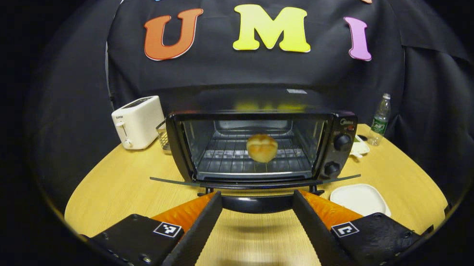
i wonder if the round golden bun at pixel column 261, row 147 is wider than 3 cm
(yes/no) Yes
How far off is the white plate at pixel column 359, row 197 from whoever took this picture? Maybe 24.9 cm.
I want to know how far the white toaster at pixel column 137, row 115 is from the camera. I'd estimate 35.5 cm.
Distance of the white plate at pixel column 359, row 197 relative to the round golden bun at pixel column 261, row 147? Roughly 25.2 cm in a straight line.
